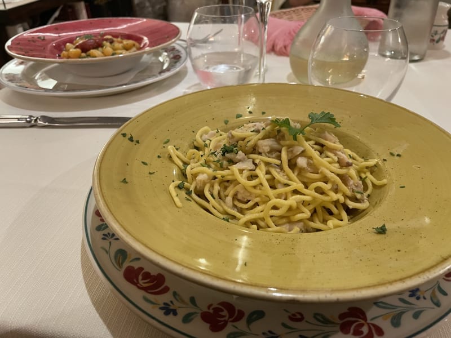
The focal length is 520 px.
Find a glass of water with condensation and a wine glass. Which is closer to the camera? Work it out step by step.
Glass of water with condensation: at (224, 44), depth ≈ 68.2 cm
Wine glass: at (360, 56), depth ≈ 59.8 cm
Compare the depths: 59.8 < 68.2
Closer: wine glass
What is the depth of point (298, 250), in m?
0.38
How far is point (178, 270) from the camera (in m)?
0.36
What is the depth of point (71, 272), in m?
0.42
